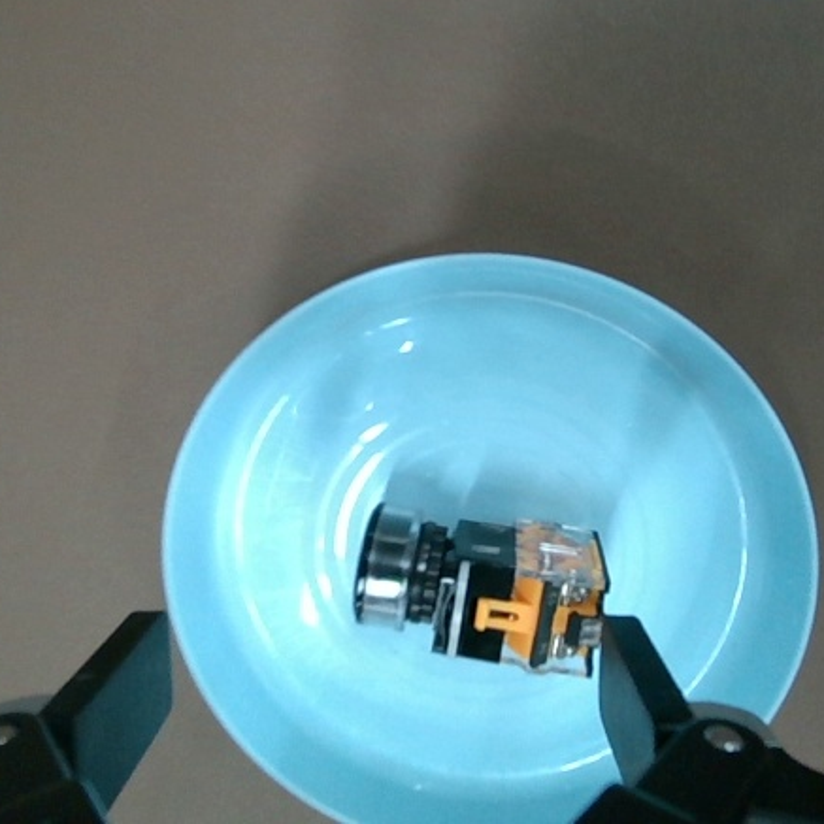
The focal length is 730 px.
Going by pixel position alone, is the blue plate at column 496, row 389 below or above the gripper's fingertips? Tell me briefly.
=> In the picture, the blue plate at column 496, row 389 is above the gripper's fingertips.
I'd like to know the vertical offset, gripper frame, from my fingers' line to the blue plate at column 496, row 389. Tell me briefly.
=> Should be 55 mm up.
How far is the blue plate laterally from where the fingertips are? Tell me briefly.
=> From here, 29 mm to the right.
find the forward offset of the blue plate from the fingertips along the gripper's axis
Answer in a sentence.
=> I'd say 49 mm.
